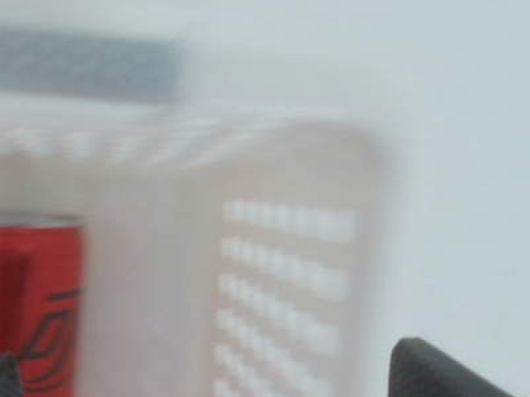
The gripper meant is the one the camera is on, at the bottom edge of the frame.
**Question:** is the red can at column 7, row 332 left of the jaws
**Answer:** Yes.

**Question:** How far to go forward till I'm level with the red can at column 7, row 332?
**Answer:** 87 millimetres in the pointing direction.

